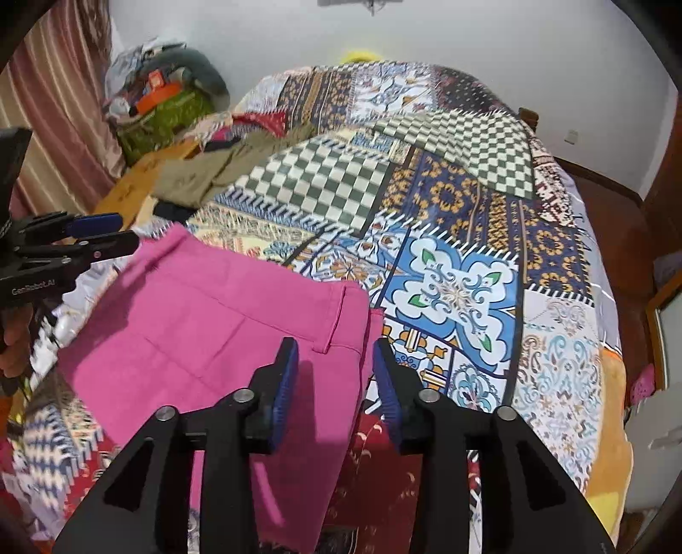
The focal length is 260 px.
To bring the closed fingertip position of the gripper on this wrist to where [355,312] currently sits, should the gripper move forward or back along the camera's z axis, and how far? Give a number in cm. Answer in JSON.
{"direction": "forward", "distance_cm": 3.6}

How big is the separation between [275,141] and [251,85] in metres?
1.28

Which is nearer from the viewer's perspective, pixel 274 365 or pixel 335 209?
pixel 274 365

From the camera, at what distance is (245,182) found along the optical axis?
288 mm

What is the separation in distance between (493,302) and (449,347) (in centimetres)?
8.4

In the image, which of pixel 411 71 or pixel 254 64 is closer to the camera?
pixel 411 71

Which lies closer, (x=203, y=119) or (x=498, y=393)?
(x=498, y=393)

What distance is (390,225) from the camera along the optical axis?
0.28 meters

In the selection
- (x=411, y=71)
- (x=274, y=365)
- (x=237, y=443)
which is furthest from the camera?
(x=411, y=71)

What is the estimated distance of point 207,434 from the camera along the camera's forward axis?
61 mm

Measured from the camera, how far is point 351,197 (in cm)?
28.6

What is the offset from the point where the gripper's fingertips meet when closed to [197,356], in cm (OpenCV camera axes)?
(-8.2, 0.7, 0.8)

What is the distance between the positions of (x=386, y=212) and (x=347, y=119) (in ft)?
1.21

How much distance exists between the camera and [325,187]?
0.934 feet

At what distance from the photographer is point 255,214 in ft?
0.95

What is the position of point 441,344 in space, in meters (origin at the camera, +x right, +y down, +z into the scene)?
(0.081, 0.046, 0.181)

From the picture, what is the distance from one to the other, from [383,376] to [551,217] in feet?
1.14

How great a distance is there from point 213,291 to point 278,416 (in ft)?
0.41

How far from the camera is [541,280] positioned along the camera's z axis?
8.55 inches

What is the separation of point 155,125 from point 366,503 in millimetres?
1731

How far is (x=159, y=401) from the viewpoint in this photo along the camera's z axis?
11.6 centimetres

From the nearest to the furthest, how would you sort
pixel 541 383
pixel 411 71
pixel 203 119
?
pixel 541 383
pixel 411 71
pixel 203 119

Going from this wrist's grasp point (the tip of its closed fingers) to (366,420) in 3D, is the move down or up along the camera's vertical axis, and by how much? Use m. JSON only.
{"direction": "down", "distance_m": 0.044}

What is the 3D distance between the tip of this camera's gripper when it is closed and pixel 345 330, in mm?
28

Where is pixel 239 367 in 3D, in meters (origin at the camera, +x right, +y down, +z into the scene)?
(-0.052, 0.047, 0.134)

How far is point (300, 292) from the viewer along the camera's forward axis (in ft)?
0.57

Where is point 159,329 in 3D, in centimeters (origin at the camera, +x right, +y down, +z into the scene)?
(-12.0, 3.2, 15.0)
